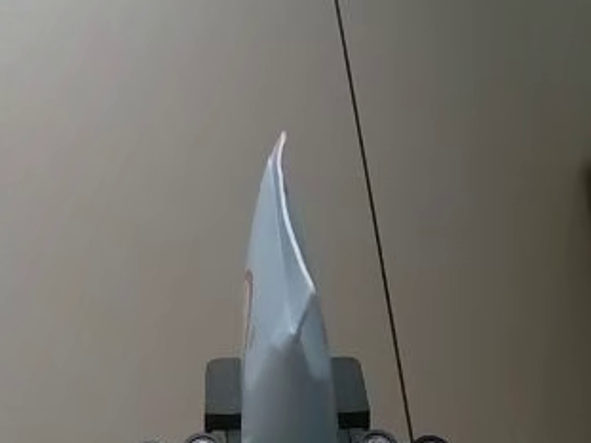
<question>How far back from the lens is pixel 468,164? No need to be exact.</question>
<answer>28 inches.</answer>
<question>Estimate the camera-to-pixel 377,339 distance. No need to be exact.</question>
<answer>22 inches.</answer>
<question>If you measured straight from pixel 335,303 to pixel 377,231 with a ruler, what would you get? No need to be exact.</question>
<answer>3 inches.</answer>
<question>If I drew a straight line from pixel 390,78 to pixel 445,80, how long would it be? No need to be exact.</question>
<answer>4 inches.</answer>
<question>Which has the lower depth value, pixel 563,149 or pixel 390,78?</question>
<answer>Pixel 390,78.</answer>
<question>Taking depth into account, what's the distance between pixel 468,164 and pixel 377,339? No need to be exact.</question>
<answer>9 inches.</answer>
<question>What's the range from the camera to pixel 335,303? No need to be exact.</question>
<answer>21 inches.</answer>
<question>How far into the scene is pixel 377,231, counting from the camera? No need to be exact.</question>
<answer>23 inches.</answer>
